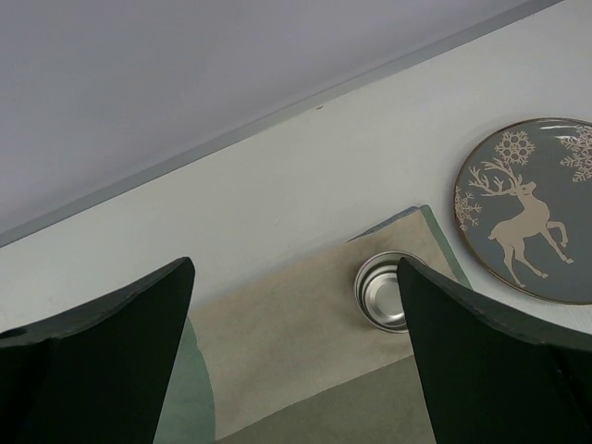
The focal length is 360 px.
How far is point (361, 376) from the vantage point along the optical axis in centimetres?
39.7

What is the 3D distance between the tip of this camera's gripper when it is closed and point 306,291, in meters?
0.28

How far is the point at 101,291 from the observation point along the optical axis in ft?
1.64

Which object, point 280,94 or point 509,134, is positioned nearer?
point 509,134

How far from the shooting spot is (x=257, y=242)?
0.47 m

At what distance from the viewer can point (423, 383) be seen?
0.12 metres

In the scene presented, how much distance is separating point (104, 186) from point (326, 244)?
0.36 m

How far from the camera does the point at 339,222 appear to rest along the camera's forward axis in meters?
0.46

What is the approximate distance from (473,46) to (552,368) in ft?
1.78

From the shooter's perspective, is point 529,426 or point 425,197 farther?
point 425,197

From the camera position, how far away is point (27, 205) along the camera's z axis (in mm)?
537

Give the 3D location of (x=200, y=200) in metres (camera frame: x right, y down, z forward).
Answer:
(-0.136, -0.037, 0.508)

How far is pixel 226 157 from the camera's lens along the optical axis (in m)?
0.52

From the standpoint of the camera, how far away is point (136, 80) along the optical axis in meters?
0.41

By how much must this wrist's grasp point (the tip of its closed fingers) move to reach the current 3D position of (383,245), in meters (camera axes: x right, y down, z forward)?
(0.102, 0.004, 0.272)

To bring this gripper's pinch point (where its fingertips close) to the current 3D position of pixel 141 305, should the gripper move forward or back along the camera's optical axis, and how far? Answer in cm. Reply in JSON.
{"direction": "back", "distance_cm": 4.7}

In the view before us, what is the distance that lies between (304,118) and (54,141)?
1.063ft

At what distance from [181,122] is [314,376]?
1.206ft

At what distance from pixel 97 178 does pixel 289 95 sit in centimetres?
31.0

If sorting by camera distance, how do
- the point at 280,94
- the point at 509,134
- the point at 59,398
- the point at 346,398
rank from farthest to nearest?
the point at 280,94 > the point at 509,134 > the point at 346,398 > the point at 59,398

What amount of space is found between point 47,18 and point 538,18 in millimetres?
581

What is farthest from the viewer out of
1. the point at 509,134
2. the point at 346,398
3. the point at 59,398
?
the point at 509,134

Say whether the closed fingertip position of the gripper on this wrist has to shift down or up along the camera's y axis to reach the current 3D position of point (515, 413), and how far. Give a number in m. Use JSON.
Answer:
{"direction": "down", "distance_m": 0.019}

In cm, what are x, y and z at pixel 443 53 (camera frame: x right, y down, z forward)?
(20.3, -24.1, 49.6)

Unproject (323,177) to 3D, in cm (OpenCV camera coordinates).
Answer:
(3.5, -6.6, 47.9)

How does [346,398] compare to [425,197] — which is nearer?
[346,398]

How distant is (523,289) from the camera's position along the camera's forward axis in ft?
1.22
